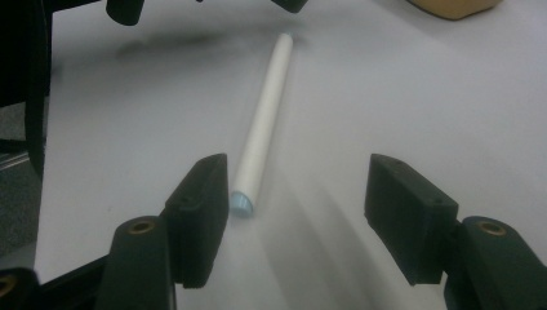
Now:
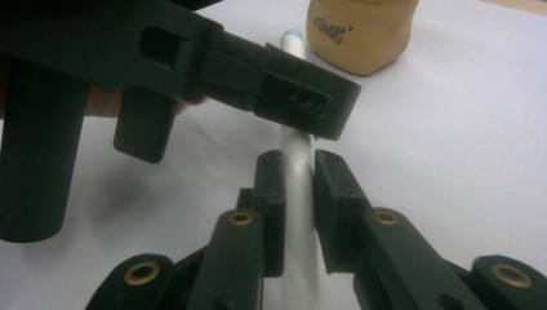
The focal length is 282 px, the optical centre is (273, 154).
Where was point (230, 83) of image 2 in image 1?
moved
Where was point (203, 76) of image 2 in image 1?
moved
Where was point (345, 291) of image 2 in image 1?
hidden
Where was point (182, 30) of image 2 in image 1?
moved
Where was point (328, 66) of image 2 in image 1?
[413, 6]
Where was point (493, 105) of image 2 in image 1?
out of view
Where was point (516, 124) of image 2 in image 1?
out of view
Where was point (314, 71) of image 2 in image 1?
moved
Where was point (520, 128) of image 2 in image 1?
out of view
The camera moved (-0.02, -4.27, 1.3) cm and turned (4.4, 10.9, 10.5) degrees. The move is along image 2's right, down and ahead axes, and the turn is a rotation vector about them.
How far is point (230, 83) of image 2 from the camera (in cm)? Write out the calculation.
Match in image 1: it moved, so can't triangulate
Estimated depth ≈ 8.1 cm
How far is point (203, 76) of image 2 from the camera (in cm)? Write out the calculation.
Match in image 1: it moved, so can't triangulate
Estimated depth ≈ 7.4 cm
